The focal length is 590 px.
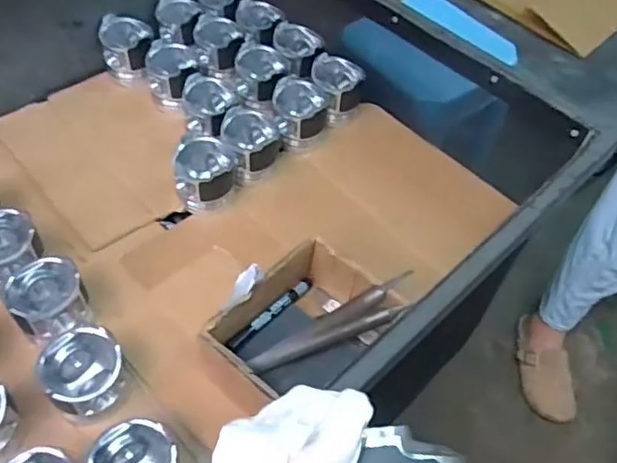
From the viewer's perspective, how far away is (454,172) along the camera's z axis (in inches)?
36.68

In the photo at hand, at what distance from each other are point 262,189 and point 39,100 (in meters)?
0.400

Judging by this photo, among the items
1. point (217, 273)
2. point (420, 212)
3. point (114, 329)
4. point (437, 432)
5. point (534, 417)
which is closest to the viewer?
point (114, 329)

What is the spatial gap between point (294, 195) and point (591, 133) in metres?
0.390

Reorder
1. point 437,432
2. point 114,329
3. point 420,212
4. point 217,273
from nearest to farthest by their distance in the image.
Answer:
point 114,329, point 217,273, point 420,212, point 437,432

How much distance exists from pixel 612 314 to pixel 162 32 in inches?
43.72

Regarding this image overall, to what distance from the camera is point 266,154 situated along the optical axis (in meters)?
0.837

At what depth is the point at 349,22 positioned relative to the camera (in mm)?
1088

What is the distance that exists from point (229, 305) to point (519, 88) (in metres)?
0.473

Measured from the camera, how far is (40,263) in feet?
2.240

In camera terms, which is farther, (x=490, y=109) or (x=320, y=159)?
(x=490, y=109)

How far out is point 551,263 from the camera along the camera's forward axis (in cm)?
123.5

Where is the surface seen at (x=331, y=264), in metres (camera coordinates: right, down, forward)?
(0.029, 0.041, 0.726)

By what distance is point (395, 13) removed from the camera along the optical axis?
855mm

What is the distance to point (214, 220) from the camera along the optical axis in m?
0.823

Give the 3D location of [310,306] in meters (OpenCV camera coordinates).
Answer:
(0.003, 0.097, 0.761)

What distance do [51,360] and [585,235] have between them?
88.7cm

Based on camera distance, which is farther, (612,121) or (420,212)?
(612,121)

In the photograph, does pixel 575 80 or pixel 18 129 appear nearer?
pixel 18 129

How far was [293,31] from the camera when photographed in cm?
96.3

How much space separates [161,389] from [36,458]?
6.12 inches

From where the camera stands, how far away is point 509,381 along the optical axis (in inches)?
47.05

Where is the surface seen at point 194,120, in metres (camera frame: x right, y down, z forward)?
(-0.166, -0.163, 0.862)
